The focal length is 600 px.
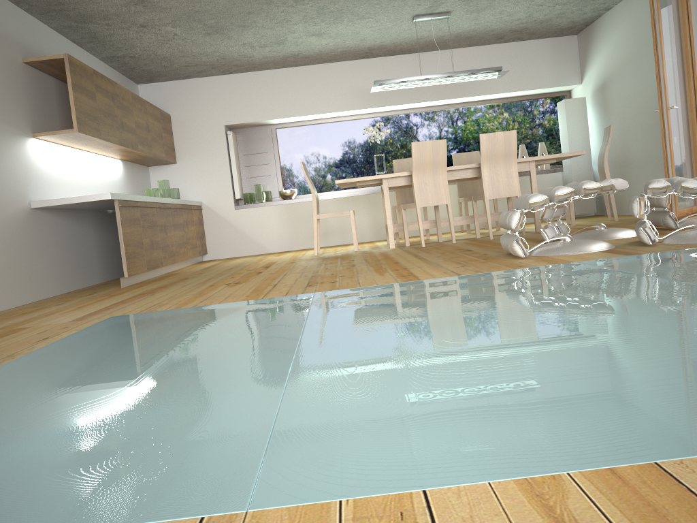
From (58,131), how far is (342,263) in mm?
2620

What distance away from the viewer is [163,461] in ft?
3.54

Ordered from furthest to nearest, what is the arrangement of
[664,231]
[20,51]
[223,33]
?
1. [223,33]
2. [20,51]
3. [664,231]

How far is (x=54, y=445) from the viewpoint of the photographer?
4.05 feet

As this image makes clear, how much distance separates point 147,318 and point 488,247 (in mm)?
2895

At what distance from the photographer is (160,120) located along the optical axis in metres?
7.62

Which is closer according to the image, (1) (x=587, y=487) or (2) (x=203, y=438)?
(1) (x=587, y=487)

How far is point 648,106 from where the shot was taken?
6.56m

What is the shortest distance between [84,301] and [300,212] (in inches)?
163

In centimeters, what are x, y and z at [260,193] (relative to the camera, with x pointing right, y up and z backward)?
(-120, 69, -824)

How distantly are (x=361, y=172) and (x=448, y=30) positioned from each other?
7.55ft

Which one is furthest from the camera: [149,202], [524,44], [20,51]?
[524,44]

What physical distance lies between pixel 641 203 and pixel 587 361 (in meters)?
2.56

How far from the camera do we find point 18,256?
4623mm

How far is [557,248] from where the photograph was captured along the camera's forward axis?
377 centimetres

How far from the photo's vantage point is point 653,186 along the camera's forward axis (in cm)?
355

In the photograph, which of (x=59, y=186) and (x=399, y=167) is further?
(x=399, y=167)

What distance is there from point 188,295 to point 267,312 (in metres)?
1.34

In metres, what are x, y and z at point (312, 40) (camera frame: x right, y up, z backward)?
(-0.41, 2.35, -7.00)

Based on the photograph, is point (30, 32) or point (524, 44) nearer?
point (30, 32)

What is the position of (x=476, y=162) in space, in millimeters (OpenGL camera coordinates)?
(1643, 1036, -7725)

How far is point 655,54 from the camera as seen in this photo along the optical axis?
5.33m

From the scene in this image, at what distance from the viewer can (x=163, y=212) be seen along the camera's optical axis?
638 centimetres
